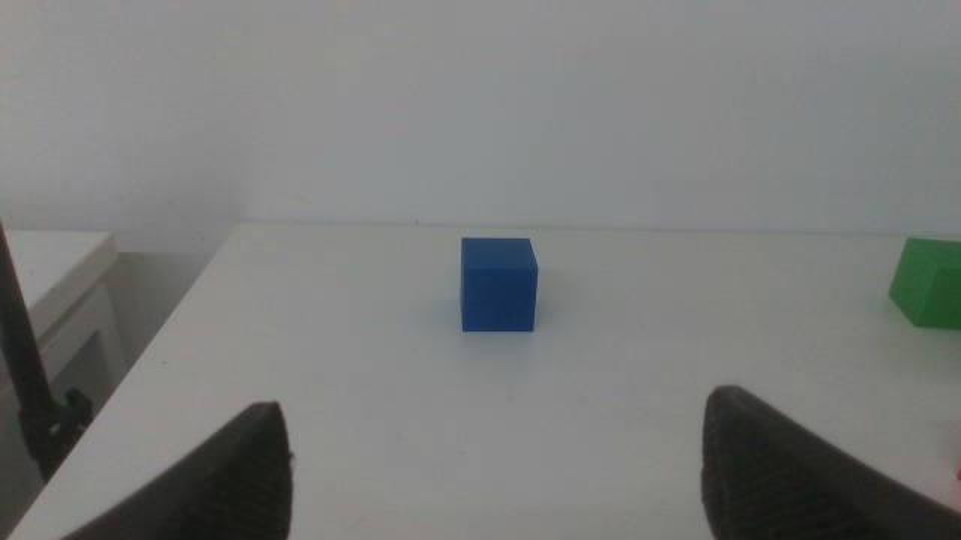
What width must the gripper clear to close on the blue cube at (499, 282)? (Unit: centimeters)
~5.2 cm.
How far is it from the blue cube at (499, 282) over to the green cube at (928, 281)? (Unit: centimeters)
~31.2 cm.
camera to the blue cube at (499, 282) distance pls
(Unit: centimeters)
~46.9 cm.
